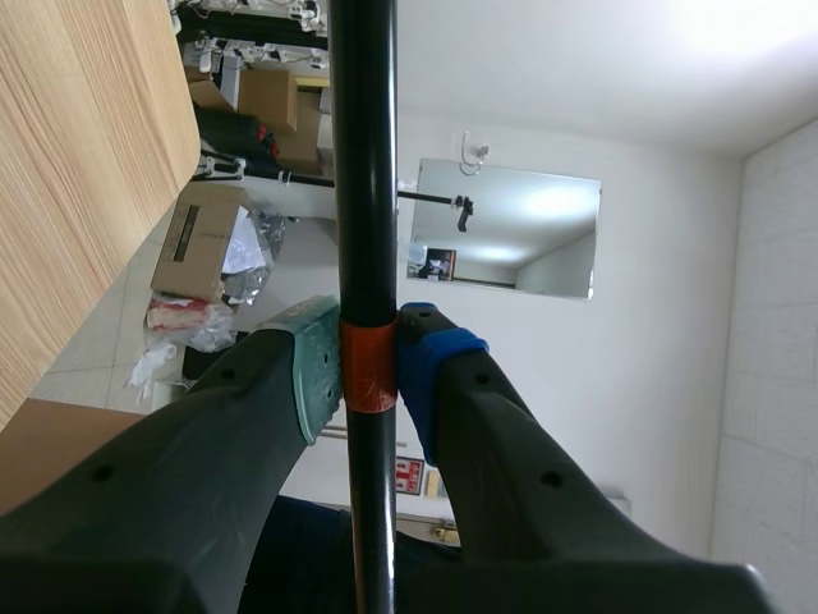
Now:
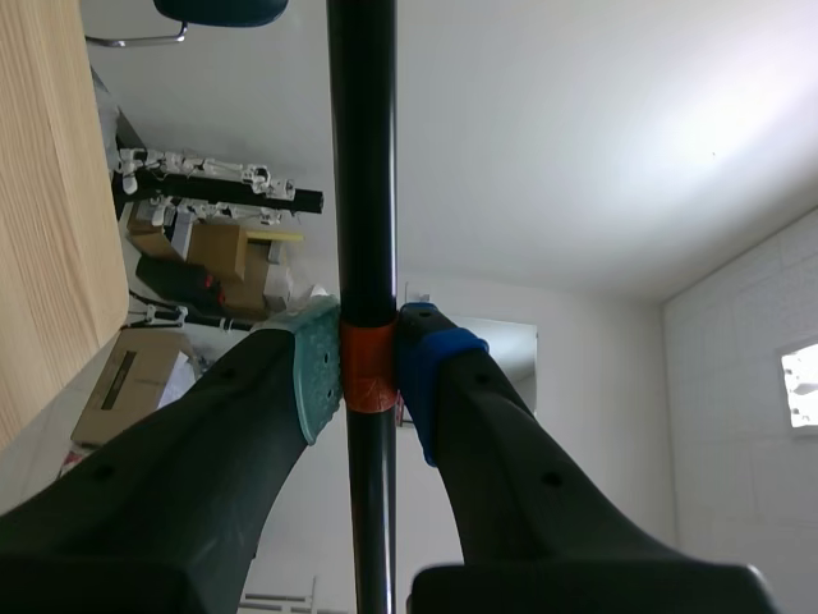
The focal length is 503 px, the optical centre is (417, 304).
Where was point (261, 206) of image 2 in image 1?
[311, 47]
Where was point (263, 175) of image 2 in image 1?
[313, 9]
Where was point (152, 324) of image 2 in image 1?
[212, 176]
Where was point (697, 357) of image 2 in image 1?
[776, 217]
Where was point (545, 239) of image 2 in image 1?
[621, 82]
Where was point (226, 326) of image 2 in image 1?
[285, 179]
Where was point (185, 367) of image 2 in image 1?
[246, 221]
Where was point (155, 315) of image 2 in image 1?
[214, 167]
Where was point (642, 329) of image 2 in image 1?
[717, 186]
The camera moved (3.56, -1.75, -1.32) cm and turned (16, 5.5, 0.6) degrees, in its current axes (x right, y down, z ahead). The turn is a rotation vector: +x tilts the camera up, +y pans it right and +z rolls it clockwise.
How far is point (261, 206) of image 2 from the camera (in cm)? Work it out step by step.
Same point in image 1: (311, 47)
Lens distortion: small
Without the rotation = (311, 47) rotated by (-16, -5.5, -0.6) degrees = (270, 203)
Parallax in x = 270 - 261 = 9 px, too small to triangulate
Estimated depth ≈ 184.2 cm
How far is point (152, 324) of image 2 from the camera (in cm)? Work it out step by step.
Same point in image 1: (212, 176)
Lens distortion: small
Without the rotation = (212, 176) rotated by (-16, -5.5, -0.6) degrees = (160, 319)
Parallax in x = 160 - 152 = 8 px, too small to triangulate
Estimated depth ≈ 157.0 cm
